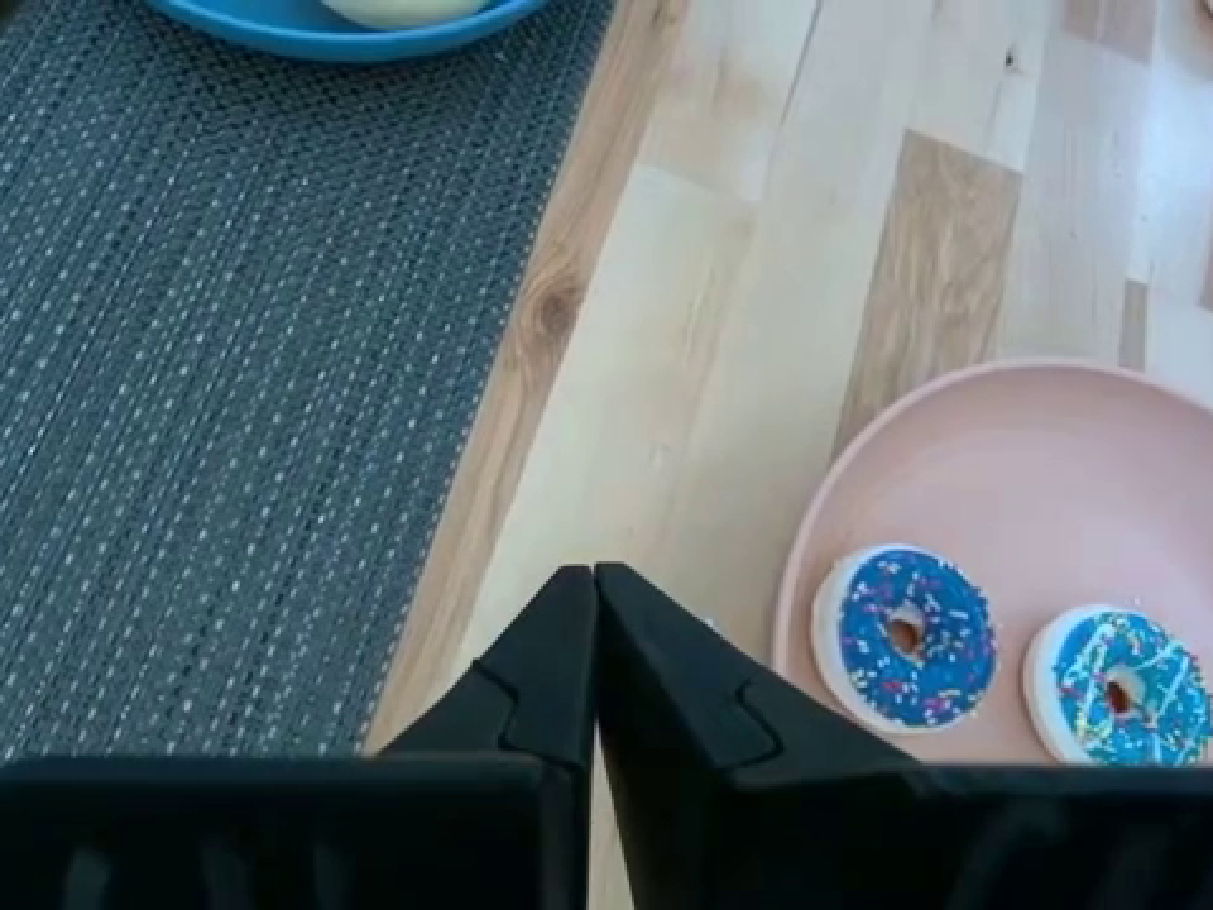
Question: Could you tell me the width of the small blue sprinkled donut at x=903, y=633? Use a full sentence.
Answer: The width across the small blue sprinkled donut at x=903, y=633 works out to 4.9 centimeters.

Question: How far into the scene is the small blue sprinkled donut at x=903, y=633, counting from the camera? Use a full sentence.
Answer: The small blue sprinkled donut at x=903, y=633 is at a depth of 22.0 centimeters.

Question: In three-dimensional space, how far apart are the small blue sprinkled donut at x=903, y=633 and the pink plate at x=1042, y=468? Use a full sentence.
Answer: The small blue sprinkled donut at x=903, y=633 and the pink plate at x=1042, y=468 sit about 7.8 centimeters from each other.

